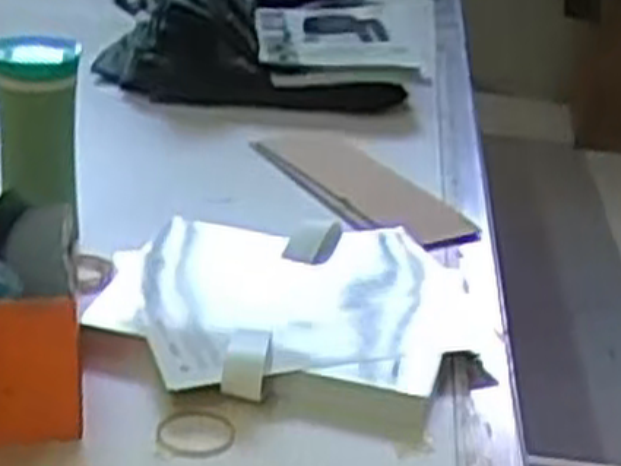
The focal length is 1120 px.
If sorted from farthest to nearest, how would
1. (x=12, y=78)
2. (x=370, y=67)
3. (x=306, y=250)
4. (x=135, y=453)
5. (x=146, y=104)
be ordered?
(x=370, y=67)
(x=146, y=104)
(x=306, y=250)
(x=12, y=78)
(x=135, y=453)

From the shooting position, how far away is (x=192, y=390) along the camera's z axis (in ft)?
2.745

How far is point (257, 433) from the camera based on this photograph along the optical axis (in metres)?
0.812

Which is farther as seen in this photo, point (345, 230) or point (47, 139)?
point (345, 230)

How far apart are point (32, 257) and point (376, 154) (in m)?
0.622

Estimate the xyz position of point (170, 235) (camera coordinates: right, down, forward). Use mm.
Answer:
(-138, 3, 1098)

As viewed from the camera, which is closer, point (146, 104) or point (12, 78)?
point (12, 78)

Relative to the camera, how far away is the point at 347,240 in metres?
1.091

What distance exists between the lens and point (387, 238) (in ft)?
3.636

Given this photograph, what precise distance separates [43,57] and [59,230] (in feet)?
0.723

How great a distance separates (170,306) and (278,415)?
26.6 cm

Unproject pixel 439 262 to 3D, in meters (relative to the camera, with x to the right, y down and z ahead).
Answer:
(0.138, 0.031, 1.202)

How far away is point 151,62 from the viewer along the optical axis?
52.31 inches

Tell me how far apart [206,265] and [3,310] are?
43.5cm

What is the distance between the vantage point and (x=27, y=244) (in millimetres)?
831

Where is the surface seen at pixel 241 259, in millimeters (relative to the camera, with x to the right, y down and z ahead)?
(-69, 26, 1120)

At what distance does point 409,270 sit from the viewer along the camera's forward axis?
45.86 inches

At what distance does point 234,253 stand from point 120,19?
65.8 centimetres

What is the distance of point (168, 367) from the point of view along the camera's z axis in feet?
2.742

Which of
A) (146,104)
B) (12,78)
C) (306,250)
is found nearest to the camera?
(12,78)

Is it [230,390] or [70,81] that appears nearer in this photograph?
[230,390]

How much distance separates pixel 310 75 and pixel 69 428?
2.771ft

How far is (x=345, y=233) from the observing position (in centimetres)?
108.8
